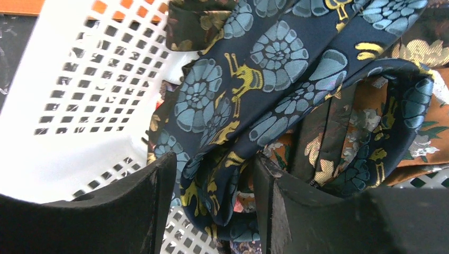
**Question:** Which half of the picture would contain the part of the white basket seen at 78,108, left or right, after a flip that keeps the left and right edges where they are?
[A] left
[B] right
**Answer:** [A]

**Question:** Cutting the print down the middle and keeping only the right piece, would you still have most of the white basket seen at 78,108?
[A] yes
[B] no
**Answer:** [B]

